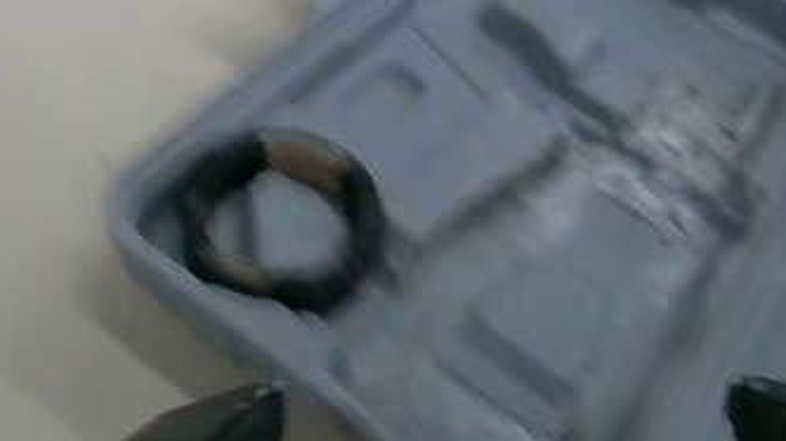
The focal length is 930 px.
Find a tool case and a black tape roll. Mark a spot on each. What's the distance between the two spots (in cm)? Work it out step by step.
Tool case: pixel (664, 187), depth ≈ 23.0 cm
Black tape roll: pixel (308, 159), depth ≈ 20.1 cm
Difference in the image plane ≈ 8.5 cm
Depth difference = 23.0 - 20.1 = 2.9 cm
Distance = √(difference in the image plane² + depth difference²) = √(8.5² + 2.9²) = 9.0 cm
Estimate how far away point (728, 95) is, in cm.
25.2
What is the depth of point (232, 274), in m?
0.183
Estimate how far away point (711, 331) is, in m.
0.200
